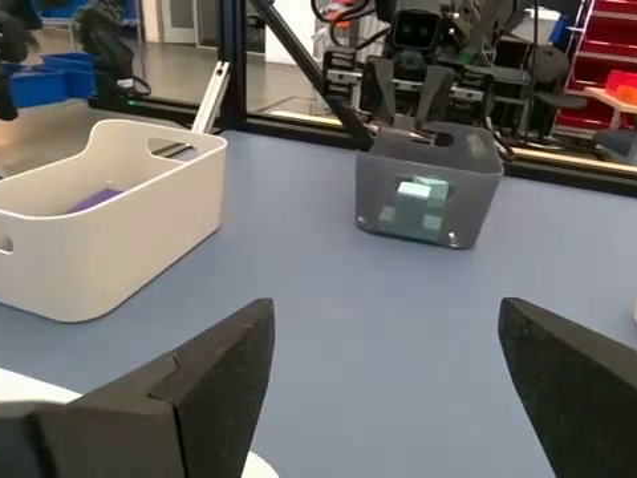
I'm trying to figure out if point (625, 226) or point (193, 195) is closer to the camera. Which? Of point (625, 226) and point (193, 195), the one in front from the camera's view is point (193, 195).
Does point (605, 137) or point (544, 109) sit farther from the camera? From the camera's viewpoint, the farther of point (605, 137) and point (544, 109) is point (544, 109).
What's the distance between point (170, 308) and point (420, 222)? The distance of point (170, 308) from point (420, 222) is about 23.2 cm.
